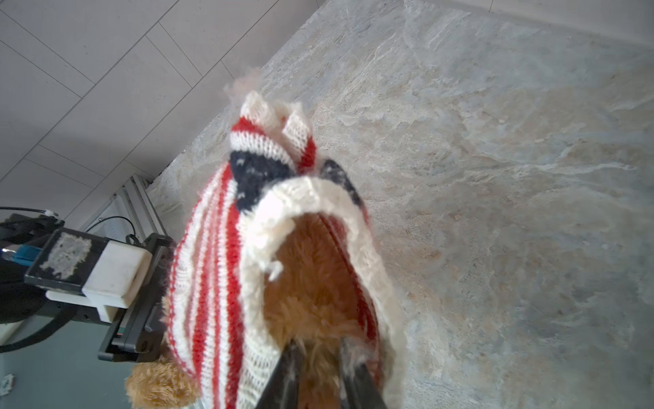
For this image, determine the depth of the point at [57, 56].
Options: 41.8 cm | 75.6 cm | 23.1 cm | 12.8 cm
41.8 cm
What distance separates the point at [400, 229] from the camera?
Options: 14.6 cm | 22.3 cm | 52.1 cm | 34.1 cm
34.1 cm
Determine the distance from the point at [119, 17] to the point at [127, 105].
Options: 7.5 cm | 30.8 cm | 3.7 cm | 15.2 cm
15.2 cm
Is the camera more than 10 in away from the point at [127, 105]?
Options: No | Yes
Yes
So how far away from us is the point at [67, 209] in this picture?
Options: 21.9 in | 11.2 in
21.9 in
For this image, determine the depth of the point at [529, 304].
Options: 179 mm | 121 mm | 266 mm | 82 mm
266 mm
